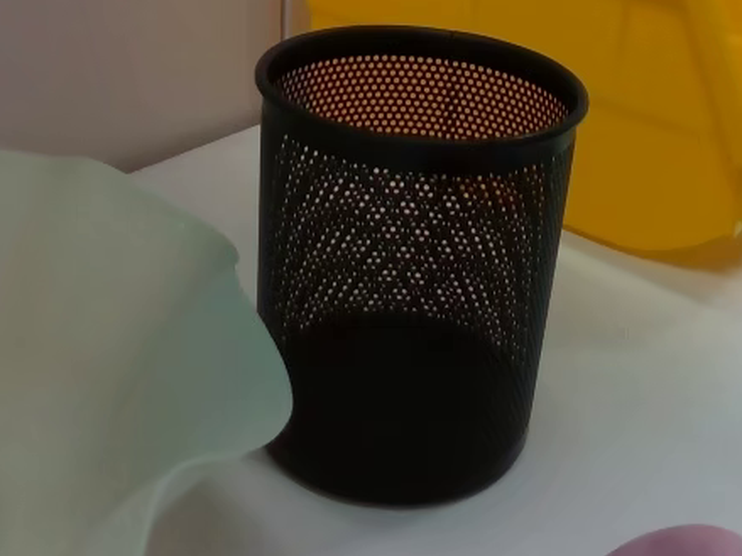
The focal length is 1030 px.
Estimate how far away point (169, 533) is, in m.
0.252
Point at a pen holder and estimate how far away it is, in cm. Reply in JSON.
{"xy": [414, 261], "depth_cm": 23.9}
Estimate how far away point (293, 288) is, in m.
0.252
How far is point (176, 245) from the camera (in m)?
0.276
